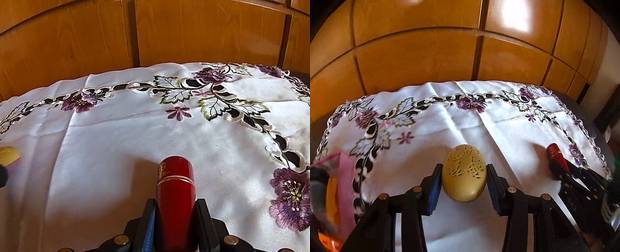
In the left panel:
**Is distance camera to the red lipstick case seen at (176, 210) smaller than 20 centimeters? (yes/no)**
Yes

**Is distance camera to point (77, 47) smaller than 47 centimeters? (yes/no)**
Yes

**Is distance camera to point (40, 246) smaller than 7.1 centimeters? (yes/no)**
No

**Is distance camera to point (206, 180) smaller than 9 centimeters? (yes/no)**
No

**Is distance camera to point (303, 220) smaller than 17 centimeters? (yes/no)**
Yes

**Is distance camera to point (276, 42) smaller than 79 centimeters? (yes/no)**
Yes

